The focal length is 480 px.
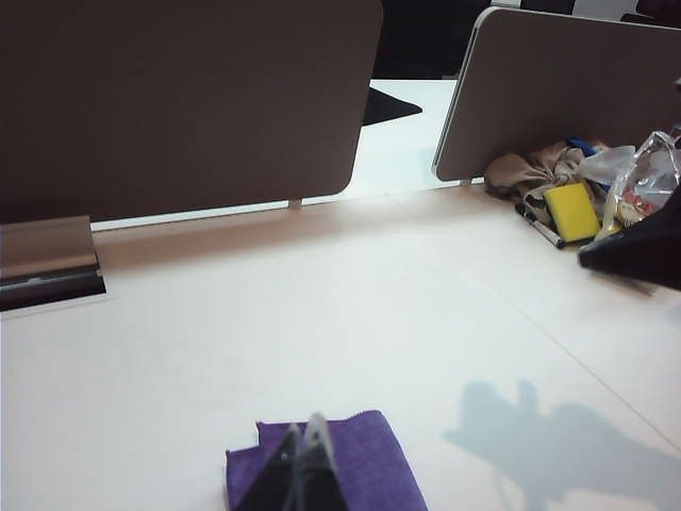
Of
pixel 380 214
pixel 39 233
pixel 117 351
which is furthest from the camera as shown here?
pixel 380 214

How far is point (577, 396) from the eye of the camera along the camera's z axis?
579 millimetres

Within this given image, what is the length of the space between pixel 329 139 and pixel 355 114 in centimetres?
5.9

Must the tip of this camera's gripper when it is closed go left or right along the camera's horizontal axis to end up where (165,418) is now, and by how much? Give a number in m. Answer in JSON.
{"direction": "left", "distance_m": 0.168}

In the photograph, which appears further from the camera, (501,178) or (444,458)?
(501,178)

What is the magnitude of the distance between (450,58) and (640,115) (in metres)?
1.068

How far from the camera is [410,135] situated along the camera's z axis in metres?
1.219

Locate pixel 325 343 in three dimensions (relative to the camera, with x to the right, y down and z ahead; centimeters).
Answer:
(-3.0, 10.5, 58.4)

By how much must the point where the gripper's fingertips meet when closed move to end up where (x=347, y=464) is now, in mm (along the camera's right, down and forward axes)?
(7, 151, 347)

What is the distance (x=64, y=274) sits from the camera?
610 mm

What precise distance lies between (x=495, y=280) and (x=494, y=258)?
0.065m

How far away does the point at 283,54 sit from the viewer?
650 millimetres

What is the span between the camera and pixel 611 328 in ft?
2.289

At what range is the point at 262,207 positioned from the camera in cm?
82.4

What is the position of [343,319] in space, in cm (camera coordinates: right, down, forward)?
(-0.8, 8.2, 62.3)

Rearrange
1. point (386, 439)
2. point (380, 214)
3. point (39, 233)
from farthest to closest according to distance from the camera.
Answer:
point (380, 214)
point (39, 233)
point (386, 439)

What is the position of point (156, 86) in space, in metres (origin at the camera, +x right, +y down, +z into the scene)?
(-0.235, -0.207, 0.592)

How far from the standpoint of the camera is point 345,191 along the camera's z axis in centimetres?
91.6

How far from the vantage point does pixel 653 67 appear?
40.92 inches

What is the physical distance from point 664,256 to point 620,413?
0.367 metres

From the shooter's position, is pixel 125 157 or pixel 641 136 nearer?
pixel 125 157

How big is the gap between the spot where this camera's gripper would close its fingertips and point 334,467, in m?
0.365

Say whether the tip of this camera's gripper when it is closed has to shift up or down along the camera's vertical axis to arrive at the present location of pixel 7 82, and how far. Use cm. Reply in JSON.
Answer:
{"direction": "up", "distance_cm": 22.3}

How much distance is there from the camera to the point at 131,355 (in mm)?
524

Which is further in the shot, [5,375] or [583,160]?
[583,160]

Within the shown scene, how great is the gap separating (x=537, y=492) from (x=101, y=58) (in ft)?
2.120

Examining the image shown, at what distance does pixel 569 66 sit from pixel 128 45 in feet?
2.544
